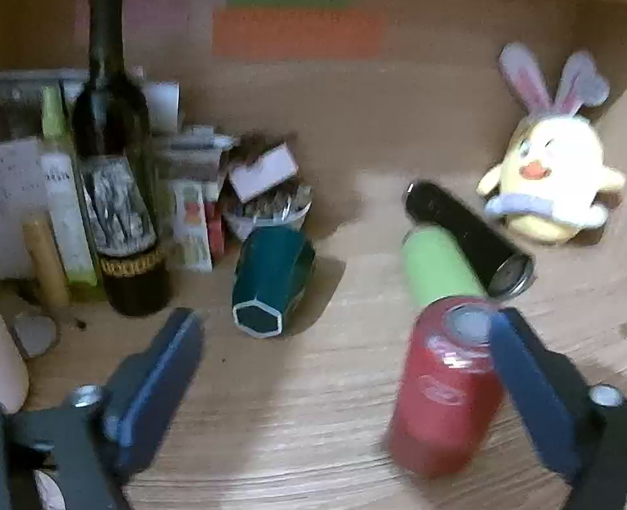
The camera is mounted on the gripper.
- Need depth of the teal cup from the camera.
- 339 millimetres
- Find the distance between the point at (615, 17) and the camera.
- 360 millimetres
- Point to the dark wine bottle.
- (119, 168)
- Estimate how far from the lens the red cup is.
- 174 millimetres
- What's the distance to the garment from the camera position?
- No garment in view, so I can't say.
